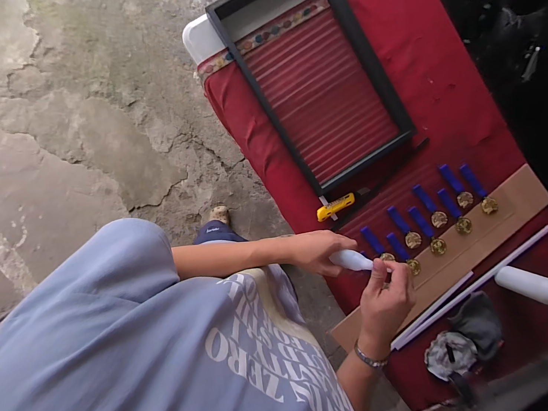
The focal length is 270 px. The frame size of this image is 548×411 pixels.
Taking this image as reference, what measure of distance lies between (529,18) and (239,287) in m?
1.527

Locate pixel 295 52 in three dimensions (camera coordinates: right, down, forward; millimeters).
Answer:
(70, -493, 866)

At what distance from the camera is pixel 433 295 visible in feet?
2.726

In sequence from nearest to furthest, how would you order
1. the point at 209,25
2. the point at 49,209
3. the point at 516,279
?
the point at 209,25 → the point at 516,279 → the point at 49,209

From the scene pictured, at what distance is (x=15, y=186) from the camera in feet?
4.477

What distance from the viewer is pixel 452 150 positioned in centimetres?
80.7

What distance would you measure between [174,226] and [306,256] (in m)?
1.159

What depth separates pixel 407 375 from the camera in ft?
2.861

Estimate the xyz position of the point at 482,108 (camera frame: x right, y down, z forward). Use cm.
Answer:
(61.0, -28.4, 78.8)

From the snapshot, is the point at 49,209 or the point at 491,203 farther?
the point at 49,209

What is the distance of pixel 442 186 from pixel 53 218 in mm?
1741

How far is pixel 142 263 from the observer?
0.930 ft

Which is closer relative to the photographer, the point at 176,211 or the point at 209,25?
the point at 209,25

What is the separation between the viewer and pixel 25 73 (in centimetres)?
137.9

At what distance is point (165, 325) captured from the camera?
231mm

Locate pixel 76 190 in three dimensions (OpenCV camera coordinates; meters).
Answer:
(-1.017, -0.079, 1.389)

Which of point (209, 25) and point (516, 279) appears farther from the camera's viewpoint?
point (516, 279)

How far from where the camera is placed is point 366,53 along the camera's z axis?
2.508 ft

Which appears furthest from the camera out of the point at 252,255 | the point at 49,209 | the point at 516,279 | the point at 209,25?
the point at 49,209

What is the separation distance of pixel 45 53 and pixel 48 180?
0.656 meters

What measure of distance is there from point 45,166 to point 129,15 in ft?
2.898

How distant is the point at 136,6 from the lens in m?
1.370

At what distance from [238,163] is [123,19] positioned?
93.0 cm
